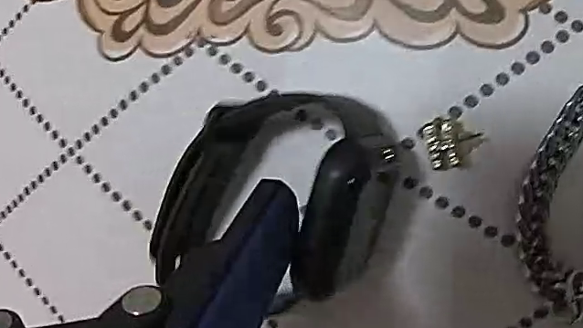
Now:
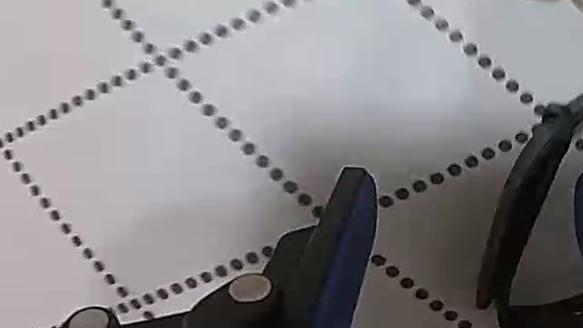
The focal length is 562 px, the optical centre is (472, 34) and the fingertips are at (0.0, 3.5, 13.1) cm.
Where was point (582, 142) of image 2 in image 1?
[410, 181]
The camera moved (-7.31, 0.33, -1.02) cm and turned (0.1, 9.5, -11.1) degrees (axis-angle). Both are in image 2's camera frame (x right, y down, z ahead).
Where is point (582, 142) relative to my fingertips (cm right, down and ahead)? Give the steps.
Match in image 1: (410, 181)
Lens distortion: small
Corrected for the turn = (410, 181) rotated by (-0.1, -9.5, 11.1) degrees = (285, 163)
Parallax in x = 285 - 582 = -297 px
Pixels from centre = 285 - 472 = -187 px
Depth = (focal length * move right - pixels from centre * move ahead) / parallax = (562 * (-7.31) - (-187) * (-1.02)) / (-297) = (-4108.22 - 190.74) / (-297) = -4298.96 / (-297) = 14.5 cm
Right of the camera = (x - centre x) * depth / focal length = (582 - 472) * 14.5 / 562 = 2.8 cm
Down from the camera = (y - centre y) * depth / focal length = (142 - 34) * 14.5 / 562 = 2.8 cm
From the fingertips = (right, down, depth) - fingertips = (2.8, 2.8, 14.5) - (0.0, 3.5, 13.1) = (2.8, -0.7, 1.4) cm
Between the fingers? no
